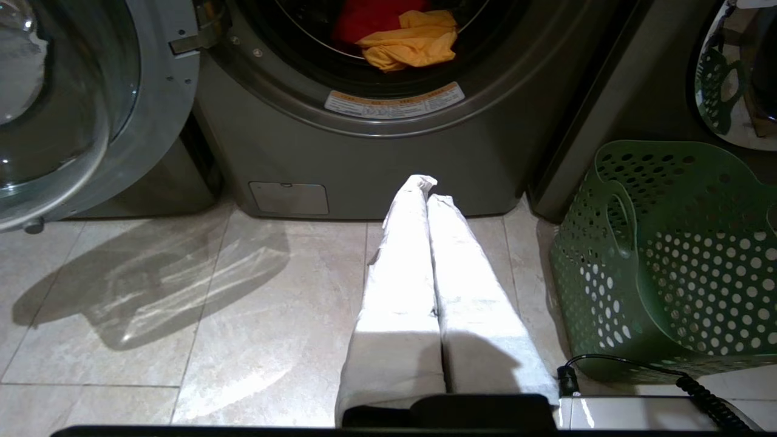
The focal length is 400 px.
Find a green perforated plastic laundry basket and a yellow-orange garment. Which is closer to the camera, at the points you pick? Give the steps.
Green perforated plastic laundry basket: at (665, 250), depth ~ 83.2 cm
Yellow-orange garment: at (416, 44), depth ~ 68.1 cm
Compare the depths: 68.1 < 83.2
Closer: yellow-orange garment
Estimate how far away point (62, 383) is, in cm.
74.0
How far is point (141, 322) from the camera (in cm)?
80.8
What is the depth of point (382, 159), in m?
0.78
